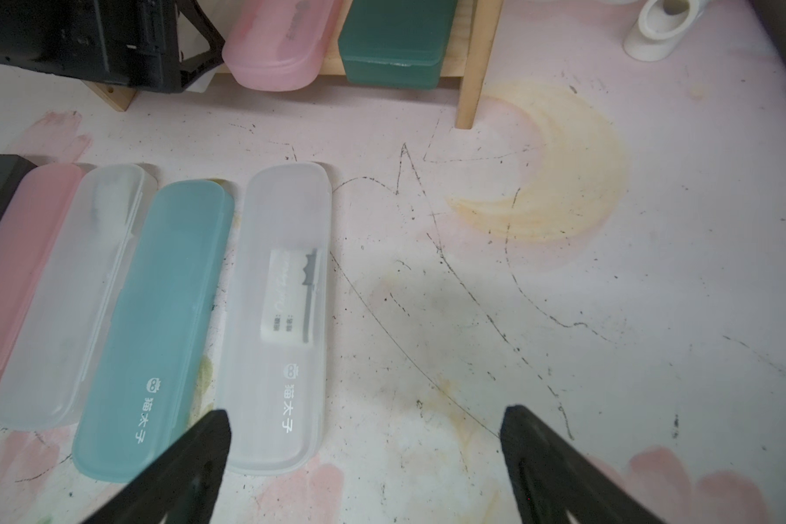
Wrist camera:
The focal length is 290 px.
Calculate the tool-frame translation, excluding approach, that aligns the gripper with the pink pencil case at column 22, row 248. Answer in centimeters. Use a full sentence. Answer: Move the gripper 32.3 cm to the left and 3.0 cm down.
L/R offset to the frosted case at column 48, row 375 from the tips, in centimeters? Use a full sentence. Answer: Measured sideways from the fingers, the position of the frosted case at column 48, row 375 is 24.7 cm to the left.
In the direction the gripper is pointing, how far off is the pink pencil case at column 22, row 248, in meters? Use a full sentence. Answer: The gripper's remaining advance to be level with the pink pencil case at column 22, row 248 is 0.185 m.
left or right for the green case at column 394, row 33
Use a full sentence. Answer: With respect to the fingers, the green case at column 394, row 33 is located on the right.
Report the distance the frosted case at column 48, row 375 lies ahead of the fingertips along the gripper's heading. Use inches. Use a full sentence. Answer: Looking down the gripper's axis, the fingertips are behind the frosted case at column 48, row 375 by 4.0 in.
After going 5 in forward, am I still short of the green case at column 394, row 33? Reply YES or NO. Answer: YES.
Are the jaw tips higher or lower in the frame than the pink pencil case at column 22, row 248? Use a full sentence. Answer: In the frame, the jaw tips appear lower than the pink pencil case at column 22, row 248.
